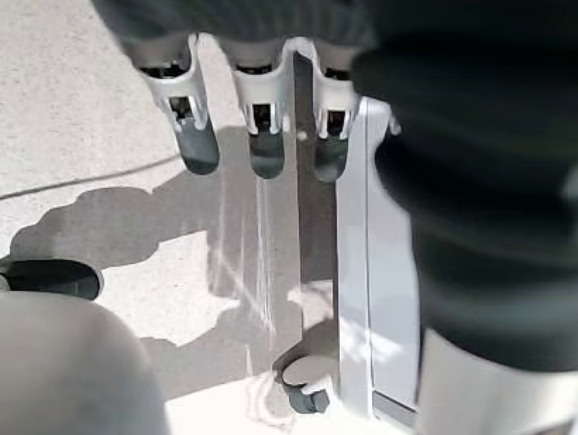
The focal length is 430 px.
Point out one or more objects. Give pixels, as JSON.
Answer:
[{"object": "cart wheel", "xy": [300, 394]}]

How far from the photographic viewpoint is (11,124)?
0.63 m

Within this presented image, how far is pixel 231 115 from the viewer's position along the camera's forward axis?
0.77 m

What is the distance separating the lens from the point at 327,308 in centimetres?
81.5

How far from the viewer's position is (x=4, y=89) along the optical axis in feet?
2.06

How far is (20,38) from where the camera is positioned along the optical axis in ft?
2.11

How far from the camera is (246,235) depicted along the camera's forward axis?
766mm

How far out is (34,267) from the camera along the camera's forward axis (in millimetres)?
596

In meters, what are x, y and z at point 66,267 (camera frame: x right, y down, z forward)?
(-0.315, 0.073, 0.621)

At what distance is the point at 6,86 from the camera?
63.1 cm
